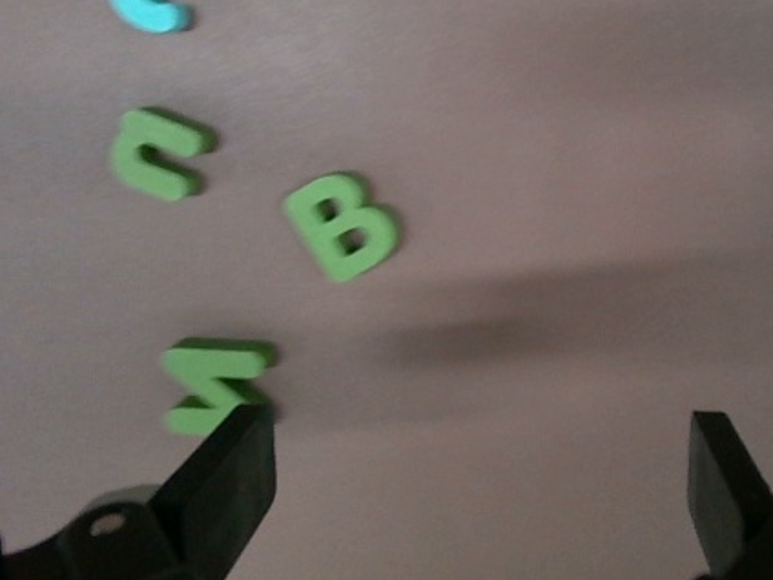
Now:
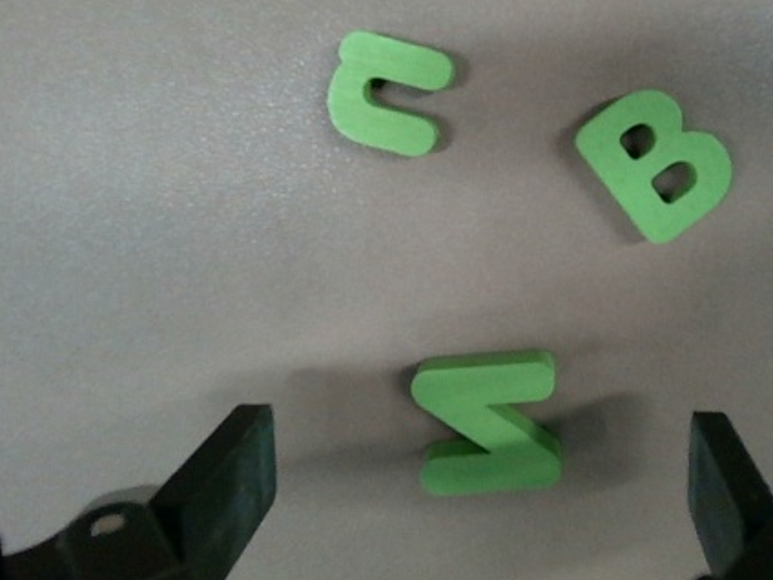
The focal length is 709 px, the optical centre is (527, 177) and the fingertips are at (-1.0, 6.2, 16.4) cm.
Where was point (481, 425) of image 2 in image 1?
[208, 390]
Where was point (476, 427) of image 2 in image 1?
[205, 391]
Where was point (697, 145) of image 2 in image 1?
[370, 217]
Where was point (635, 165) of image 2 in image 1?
[325, 226]
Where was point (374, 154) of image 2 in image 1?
[143, 196]
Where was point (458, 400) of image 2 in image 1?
[193, 371]
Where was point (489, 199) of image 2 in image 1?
[226, 234]
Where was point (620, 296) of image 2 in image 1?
[315, 312]
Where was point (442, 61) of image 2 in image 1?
[194, 135]
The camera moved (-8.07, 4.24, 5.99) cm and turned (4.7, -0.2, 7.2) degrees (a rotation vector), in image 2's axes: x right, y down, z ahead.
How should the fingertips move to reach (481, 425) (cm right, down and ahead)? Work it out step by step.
In image 1: (208, 390)
Lens distortion: small
Corrected for the turn = (208, 390) rotated by (-4.7, 0.2, -7.2) degrees = (235, 494)
Parallax in x = 235 − 481 = -246 px
Pixels from centre = 235 − 527 = -292 px
Depth = (focal length × move right − pixels from centre × move ahead) ÷ parallax = (709 × (-8.07) − (-292) × 5.99) ÷ (-246) = (-5721.63 − (-1749.08)) ÷ (-246) = -3972.55 ÷ (-246) = 16.1 cm
Right of the camera = (x − centre x) × depth ÷ focal length = (481 − 527) × 16.1 ÷ 709 = -1.0 cm
Down from the camera = (y − centre y) × depth ÷ focal length = (425 − 177) × 16.1 ÷ 709 = 5.6 cm
Offset = (right, down, depth) − fingertips = (-1.0, 5.6, 16.1) − (-1.0, 6.2, 16.4) = (0.0, -0.6, -0.3) cm
Would the fingertips close on that exact spot? yes
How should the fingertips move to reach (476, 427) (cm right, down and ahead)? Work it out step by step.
In image 1: (205, 391)
Lens distortion: small
Corrected for the turn = (205, 391) rotated by (-4.7, 0.2, -7.2) degrees = (232, 496)
Parallax in x = 232 − 476 = -244 px
Pixels from centre = 232 − 527 = -295 px
Depth = (focal length × move right − pixels from centre × move ahead) ÷ parallax = (709 × (-8.07) − (-295) × 5.99) ÷ (-244) = (-5721.63 − (-1767.05)) ÷ (-244) = -3954.58 ÷ (-244) = 16.2 cm
Right of the camera = (x − centre x) × depth ÷ focal length = (476 − 527) × 16.2 ÷ 709 = -1.2 cm
Down from the camera = (y − centre y) × depth ÷ focal length = (427 − 177) × 16.2 ÷ 709 = 5.7 cm
Offset = (right, down, depth) − fingertips = (-1.2, 5.7, 16.2) − (-1.0, 6.2, 16.4) = (-0.2, -0.5, -0.2) cm
Would the fingertips close on that exact spot? yes
